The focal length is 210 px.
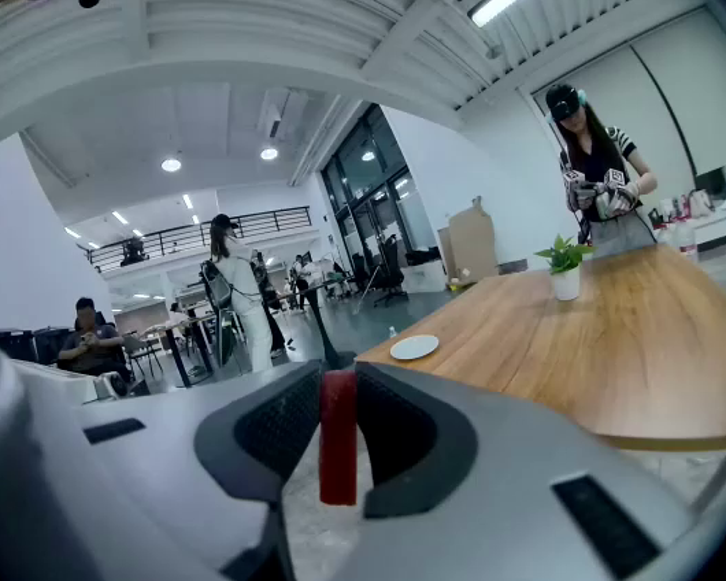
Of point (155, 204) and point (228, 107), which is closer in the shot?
point (228, 107)

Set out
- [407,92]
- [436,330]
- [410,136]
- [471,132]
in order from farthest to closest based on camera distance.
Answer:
[410,136] → [471,132] → [407,92] → [436,330]

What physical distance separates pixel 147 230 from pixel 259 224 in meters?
3.905

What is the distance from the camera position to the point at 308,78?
1172mm

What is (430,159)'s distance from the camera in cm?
323.1

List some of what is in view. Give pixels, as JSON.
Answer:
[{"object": "desk", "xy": [581, 332]}]

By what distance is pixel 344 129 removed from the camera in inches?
182.67

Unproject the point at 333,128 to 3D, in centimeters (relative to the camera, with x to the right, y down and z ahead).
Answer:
(-72.5, -445.8, 466.9)

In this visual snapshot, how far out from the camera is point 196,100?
8.949 feet

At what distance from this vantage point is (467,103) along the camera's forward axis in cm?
232.0

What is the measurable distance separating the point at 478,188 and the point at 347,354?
3088 mm

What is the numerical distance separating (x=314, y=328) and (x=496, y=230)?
344.1cm

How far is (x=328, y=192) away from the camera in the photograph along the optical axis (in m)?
6.513

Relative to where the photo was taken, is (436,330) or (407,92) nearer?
(436,330)

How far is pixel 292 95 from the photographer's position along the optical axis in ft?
11.600

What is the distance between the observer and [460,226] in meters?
3.266

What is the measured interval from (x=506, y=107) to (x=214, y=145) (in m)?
7.215

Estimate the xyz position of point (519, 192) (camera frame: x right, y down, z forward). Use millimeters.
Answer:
(2283, -1318, 2435)
